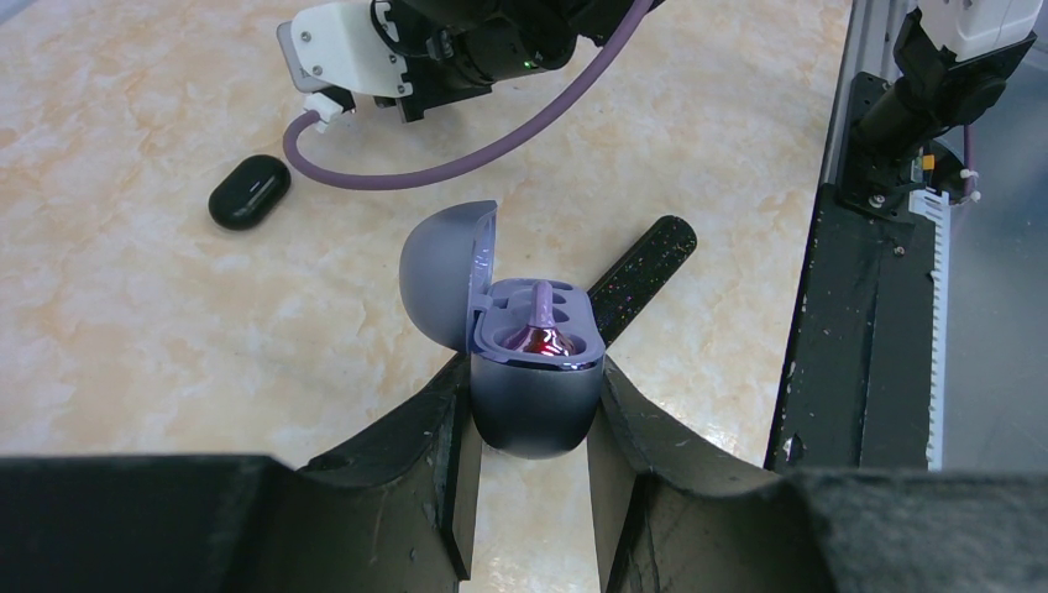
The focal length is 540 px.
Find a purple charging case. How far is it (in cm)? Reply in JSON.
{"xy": [533, 389], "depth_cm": 9.9}
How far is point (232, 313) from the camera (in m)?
0.371
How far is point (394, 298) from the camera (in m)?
0.396
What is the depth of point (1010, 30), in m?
0.395
